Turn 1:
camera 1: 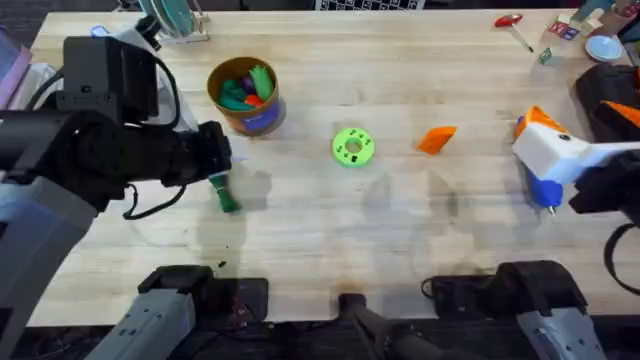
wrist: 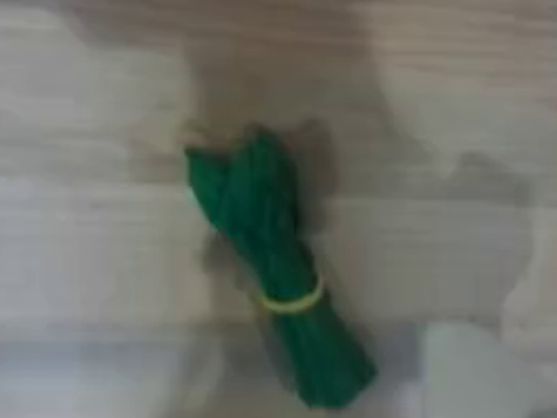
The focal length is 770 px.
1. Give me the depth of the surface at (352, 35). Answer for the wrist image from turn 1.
~27.2 centimeters
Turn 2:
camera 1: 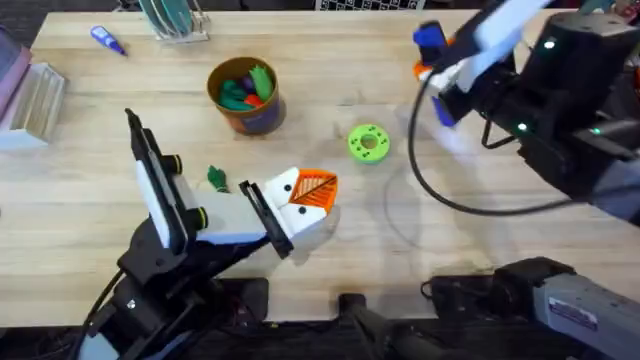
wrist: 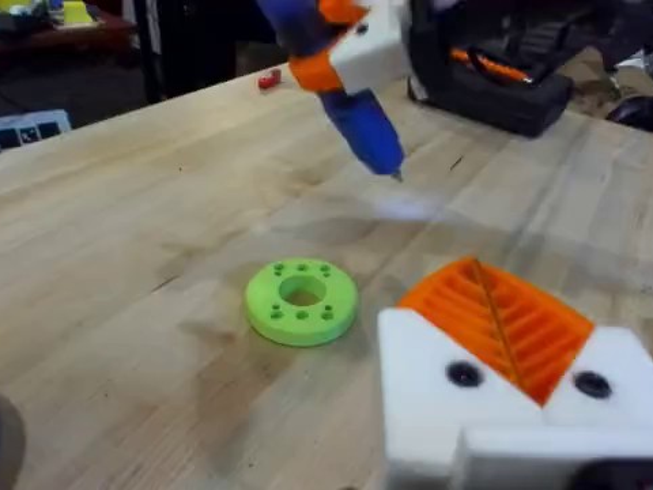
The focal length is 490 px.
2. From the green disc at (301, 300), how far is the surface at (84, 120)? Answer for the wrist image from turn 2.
~270.8 centimeters
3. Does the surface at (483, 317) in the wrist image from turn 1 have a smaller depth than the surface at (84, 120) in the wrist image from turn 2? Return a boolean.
true
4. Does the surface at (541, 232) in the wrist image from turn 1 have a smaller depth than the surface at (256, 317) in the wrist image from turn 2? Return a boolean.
true
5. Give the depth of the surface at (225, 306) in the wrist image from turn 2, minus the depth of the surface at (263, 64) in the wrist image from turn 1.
14.2 centimeters
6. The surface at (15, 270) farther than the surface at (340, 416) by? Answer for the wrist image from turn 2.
~10.0 centimeters
